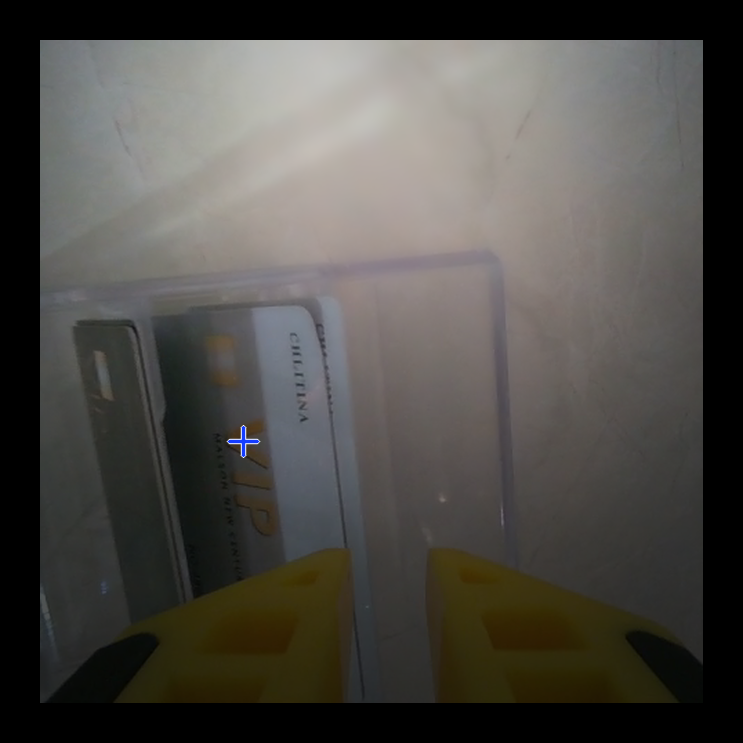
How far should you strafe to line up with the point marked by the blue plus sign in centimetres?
3.1 left
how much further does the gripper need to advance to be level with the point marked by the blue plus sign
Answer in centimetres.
3.0
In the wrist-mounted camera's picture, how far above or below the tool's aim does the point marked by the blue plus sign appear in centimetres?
0.8 up
